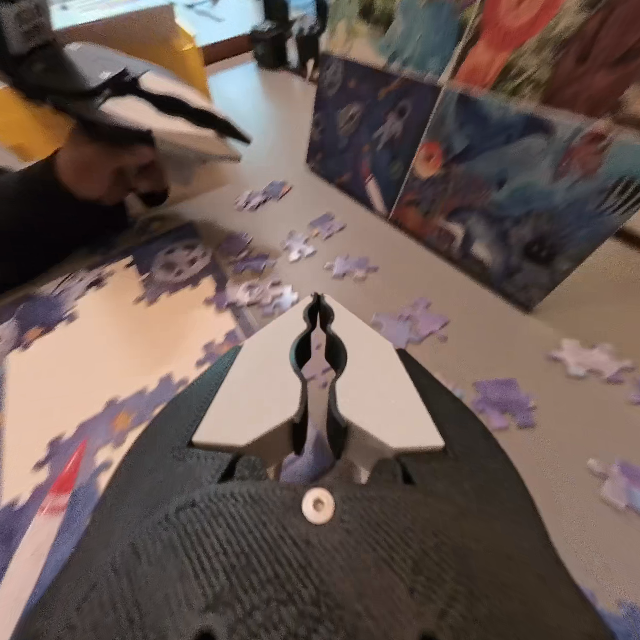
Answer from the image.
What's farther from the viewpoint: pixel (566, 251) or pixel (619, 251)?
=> Pixel (619, 251).
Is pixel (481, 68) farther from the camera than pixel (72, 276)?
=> No.
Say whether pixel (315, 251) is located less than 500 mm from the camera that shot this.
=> Yes.
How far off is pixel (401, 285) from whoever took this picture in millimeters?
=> 238 mm.
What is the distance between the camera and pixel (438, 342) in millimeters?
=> 206 mm.
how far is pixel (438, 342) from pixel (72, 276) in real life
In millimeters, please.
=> 368 mm.
